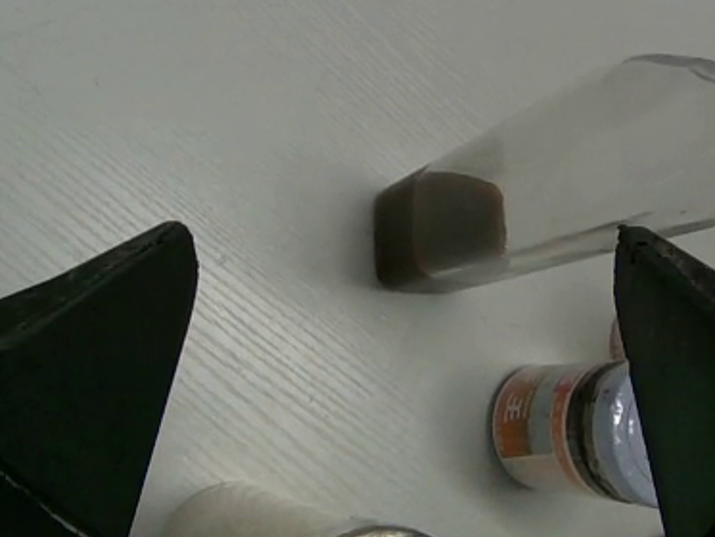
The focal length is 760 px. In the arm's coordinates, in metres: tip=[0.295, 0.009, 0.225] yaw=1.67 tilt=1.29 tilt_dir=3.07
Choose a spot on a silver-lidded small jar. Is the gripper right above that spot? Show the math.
Silver-lidded small jar: pixel (570, 426)
Where the gripper would land: (163, 347)
Offset right in the picture ≈ 0.161 m
Offset up in the picture ≈ -0.032 m
Picture right, in the arm's axes = (cos(yaw), sin(yaw)) = (cos(1.67), sin(1.67)) = (-0.099, 0.995)
Picture up, in the arm's axes = (-sin(yaw), cos(yaw)) = (-0.995, -0.099)
Move = offset right × picture right + offset up × picture up = 0.161 × (-0.099, 0.995) + (-0.032) × (-0.995, -0.099) = (0.016, 0.163) m
Goal = tip + move = (0.295, 0.009) + (0.016, 0.163) = (0.311, 0.172) m
Length of the move = √(0.016² + 0.163²) = 0.164 m
Lined up (within 0.02 m)? 0.164 ≥ 0.02, so no
